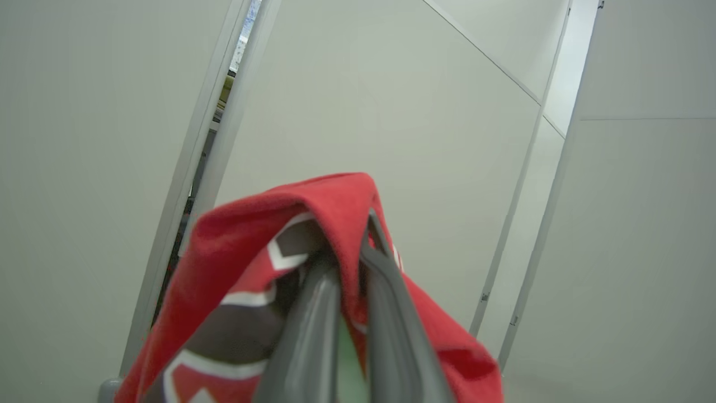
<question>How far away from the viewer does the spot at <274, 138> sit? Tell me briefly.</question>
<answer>56.0 centimeters or so.</answer>
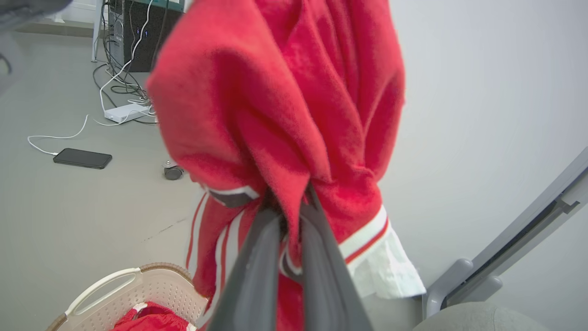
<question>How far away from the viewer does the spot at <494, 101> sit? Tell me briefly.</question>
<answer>46.7 centimeters or so.</answer>
